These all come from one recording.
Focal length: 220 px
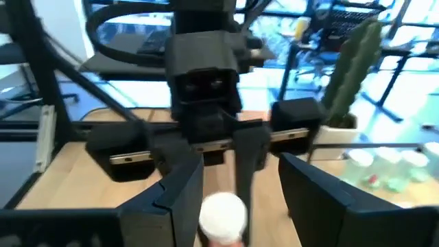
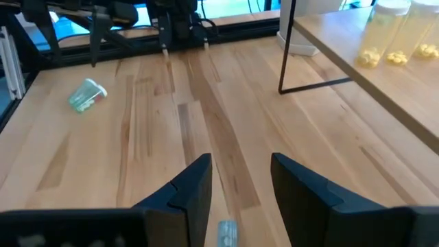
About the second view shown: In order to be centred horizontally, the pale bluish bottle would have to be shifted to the right.
